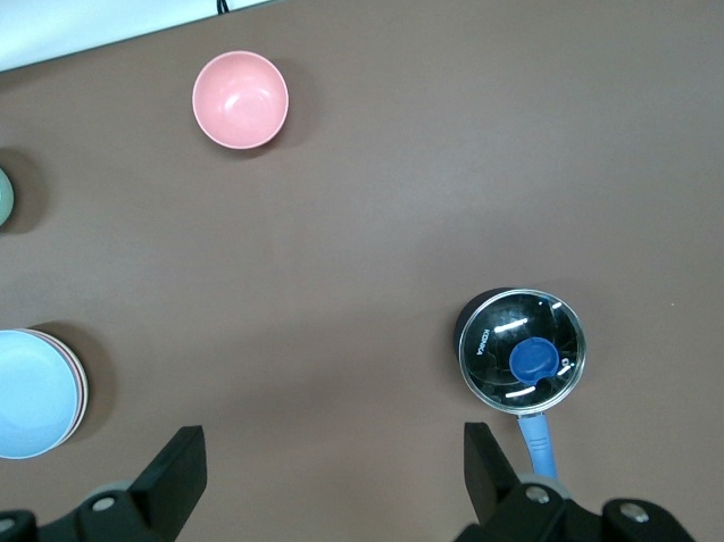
Input: Compute the depth of the blue plate near [32, 393] in camera coordinates. Report lengths in cm. Round it. Use a full sentence.
Output: From where the picture was taken, the blue plate near [32, 393] is about 68cm away.
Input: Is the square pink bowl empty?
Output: It's empty, but round, not square.
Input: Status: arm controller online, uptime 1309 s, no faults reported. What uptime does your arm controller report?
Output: The arm controller reports an uptime of 1309 s.
Input: Range to pixel [28, 107] in cm? Round it. Use a full sentence.
Output: In this image, the depth of pixel [28, 107] is roughly 68cm.
Input: Camera distance of pixel [629, 127] in cm? Round it. Use a full sentence.
Output: The distance from the camera to pixel [629, 127] is 64cm.
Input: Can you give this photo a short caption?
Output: A lidded pan, a pink bowl and stacked plates sit on a plain grey-brown surface.
Input: So how much further back is pixel [698, 46] than pixel [479, 430], then in cm? Round it. Use a full sentence.
Output: Pixel [698, 46] is more remote from the camera than pixel [479, 430] by 49cm.
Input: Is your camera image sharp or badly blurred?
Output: Fairly sharp
